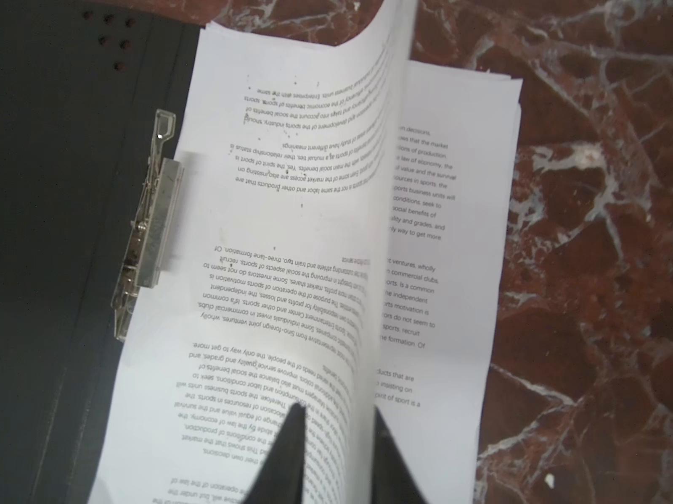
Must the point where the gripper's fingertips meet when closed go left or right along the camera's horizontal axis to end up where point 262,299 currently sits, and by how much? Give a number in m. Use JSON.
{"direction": "left", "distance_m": 0.043}

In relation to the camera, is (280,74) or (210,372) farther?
(280,74)

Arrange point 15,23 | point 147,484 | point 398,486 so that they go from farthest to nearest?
1. point 15,23
2. point 147,484
3. point 398,486

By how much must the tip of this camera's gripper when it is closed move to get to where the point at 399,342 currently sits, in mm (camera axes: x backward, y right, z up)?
(-83, 42, -2)

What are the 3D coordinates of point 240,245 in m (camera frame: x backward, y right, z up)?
(-0.178, -0.061, 0.003)

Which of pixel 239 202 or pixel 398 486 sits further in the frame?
pixel 239 202

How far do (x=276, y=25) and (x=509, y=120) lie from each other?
17.0cm

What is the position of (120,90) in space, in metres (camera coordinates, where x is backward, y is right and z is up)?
(-0.187, -0.144, 0.101)

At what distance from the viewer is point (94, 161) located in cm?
18.1

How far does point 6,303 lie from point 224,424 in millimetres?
153

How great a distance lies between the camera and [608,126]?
20.2 centimetres

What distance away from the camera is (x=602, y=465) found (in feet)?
0.586

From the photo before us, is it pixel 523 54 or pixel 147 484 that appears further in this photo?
pixel 523 54

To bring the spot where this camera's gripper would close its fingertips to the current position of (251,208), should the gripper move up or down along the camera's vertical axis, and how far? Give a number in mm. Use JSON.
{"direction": "up", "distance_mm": 77}

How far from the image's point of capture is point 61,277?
0.173 m

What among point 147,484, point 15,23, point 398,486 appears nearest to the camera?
point 398,486

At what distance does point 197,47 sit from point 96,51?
0.221ft

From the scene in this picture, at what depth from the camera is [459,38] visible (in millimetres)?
204

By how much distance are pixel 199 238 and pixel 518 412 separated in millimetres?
224

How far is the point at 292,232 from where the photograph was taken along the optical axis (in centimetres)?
18.0

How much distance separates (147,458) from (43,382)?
77mm

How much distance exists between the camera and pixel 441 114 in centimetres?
19.3

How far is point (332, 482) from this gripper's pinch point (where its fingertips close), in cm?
10.5

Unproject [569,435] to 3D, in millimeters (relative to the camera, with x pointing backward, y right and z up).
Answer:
(-179, 145, -107)

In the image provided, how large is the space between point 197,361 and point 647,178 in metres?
0.316

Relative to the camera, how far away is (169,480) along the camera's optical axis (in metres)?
0.163

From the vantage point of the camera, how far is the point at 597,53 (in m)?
0.207
